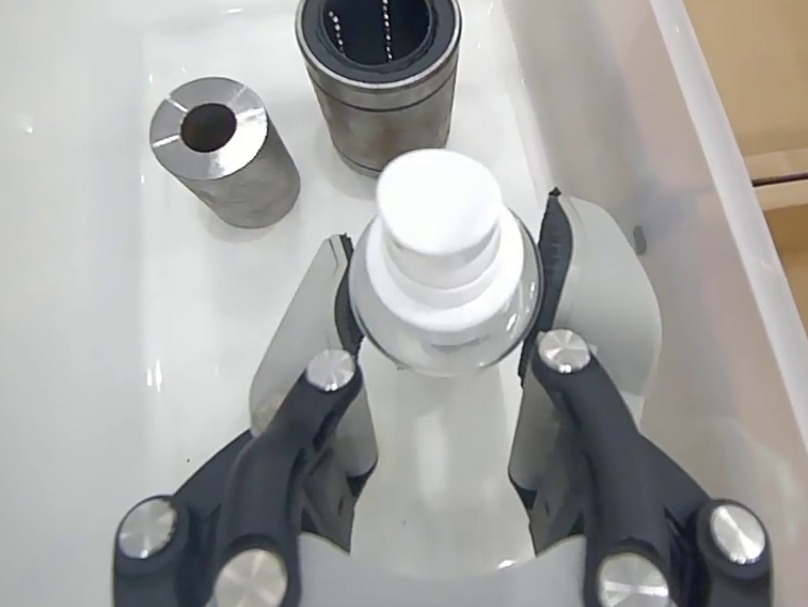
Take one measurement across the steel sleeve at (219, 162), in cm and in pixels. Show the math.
True size ~ 3.6 cm
Edges: (192, 193), (266, 111)
Size in the image = sqrt((266 - 192)**2 + (193 - 111)**2) = 110 px
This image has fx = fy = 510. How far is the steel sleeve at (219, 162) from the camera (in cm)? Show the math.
Distance from the camera = focal length * true size / size in the image = 510 * 3.6 / 110 = 16.7 cm
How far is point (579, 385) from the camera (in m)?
0.083
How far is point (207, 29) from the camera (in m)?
0.231
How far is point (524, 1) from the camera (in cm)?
23.0
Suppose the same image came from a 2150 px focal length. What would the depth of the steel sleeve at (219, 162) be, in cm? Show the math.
Distance from the camera = focal length * true size / size in the image = 2150 * 3.6 / 110 = 70.4 cm
